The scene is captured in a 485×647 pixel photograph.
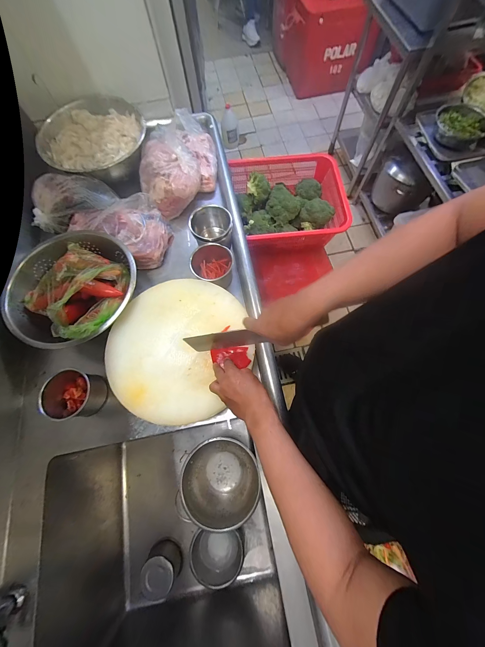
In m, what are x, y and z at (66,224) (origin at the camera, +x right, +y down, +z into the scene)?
(-0.570, -0.320, 0.755)

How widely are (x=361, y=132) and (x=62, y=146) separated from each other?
5.491 feet

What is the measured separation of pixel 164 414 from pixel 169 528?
0.59 metres

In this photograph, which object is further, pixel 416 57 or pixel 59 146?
pixel 416 57

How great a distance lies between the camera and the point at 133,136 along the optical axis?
77.6 cm

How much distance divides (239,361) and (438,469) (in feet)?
1.44

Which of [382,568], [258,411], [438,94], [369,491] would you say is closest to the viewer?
[382,568]

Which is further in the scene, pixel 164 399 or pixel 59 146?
pixel 59 146

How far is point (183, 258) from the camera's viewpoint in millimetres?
738

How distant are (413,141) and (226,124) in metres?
1.32

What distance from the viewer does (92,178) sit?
0.75 metres

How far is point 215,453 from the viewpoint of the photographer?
34.11 inches

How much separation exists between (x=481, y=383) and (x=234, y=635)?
0.88 m

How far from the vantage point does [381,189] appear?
1335 millimetres

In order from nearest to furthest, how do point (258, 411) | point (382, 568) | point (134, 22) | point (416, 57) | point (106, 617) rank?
point (382, 568) < point (258, 411) < point (106, 617) < point (134, 22) < point (416, 57)

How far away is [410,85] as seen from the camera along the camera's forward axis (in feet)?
3.89

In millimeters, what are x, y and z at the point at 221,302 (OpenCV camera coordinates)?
(-56, -54, 605)

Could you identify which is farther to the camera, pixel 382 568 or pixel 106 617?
pixel 106 617

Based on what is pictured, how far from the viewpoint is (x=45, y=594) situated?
588mm

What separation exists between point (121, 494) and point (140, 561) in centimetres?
20.1

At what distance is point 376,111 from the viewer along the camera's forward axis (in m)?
1.28

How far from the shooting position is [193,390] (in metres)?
0.54

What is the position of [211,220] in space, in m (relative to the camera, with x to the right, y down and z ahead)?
(-0.096, -0.323, 0.733)
